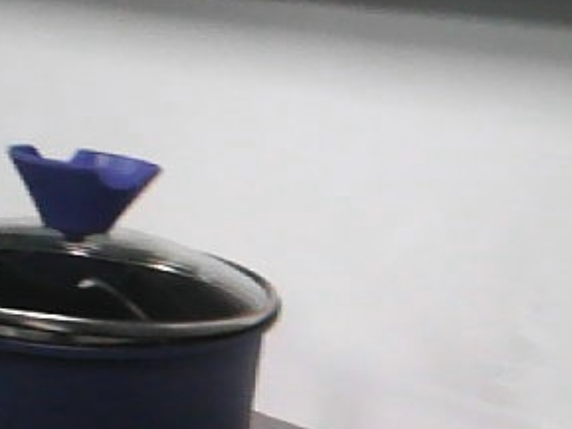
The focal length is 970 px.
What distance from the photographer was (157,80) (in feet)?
2.278

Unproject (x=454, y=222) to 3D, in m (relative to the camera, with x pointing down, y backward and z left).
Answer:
(0.005, -0.596, -0.102)

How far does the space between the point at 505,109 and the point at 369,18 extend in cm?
10.4

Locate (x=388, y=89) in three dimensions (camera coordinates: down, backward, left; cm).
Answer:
(-7.7, -61.0, -6.3)

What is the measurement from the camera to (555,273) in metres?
0.570

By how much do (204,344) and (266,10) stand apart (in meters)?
0.359

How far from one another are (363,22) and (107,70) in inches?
8.10

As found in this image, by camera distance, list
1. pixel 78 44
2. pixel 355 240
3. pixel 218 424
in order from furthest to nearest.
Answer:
pixel 78 44 → pixel 355 240 → pixel 218 424

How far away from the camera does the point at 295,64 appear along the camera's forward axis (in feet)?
2.100

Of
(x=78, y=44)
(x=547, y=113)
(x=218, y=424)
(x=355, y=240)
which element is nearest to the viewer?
(x=218, y=424)

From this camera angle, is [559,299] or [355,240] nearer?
[559,299]

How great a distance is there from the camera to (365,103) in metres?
0.618

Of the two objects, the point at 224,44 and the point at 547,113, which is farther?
the point at 224,44

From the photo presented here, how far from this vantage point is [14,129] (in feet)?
2.515

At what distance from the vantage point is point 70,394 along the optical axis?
316mm

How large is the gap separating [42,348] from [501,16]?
37.0 cm

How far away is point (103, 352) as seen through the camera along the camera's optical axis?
31.3 cm

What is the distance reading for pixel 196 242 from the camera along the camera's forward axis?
2.260ft

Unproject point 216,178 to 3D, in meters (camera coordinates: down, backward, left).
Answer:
(-0.025, -0.676, 0.048)

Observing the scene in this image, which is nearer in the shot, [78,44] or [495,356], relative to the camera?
[495,356]

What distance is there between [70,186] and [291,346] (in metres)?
0.317

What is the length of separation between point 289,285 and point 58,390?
0.349 meters

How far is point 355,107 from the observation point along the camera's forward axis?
2.041 ft
